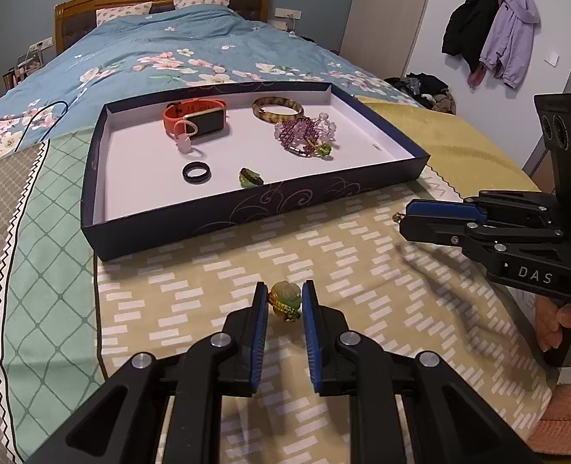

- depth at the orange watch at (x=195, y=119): 21.5 centimetres.
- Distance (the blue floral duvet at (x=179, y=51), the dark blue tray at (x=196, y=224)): 84.7 centimetres.
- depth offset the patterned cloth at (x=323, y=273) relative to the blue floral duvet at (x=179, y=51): -50.8 centimetres.
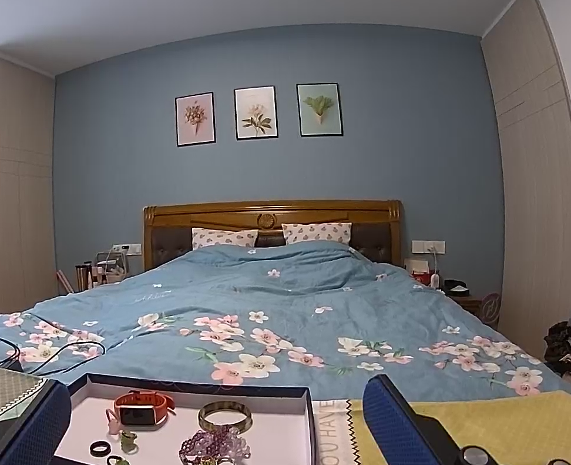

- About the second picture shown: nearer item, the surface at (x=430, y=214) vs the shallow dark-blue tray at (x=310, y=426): The shallow dark-blue tray at (x=310, y=426).
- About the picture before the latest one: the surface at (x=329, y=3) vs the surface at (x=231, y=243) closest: The surface at (x=231, y=243).
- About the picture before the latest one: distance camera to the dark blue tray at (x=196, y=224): 15.4 centimetres.
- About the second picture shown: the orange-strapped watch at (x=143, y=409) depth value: 34.7 centimetres.
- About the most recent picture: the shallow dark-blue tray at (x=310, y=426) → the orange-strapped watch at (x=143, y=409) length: 18.7 centimetres.
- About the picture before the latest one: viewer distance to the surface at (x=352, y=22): 191.6 centimetres.
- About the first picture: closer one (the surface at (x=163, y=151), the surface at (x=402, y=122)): The surface at (x=163, y=151).
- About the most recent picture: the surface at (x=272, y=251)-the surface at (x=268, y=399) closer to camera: The surface at (x=268, y=399).
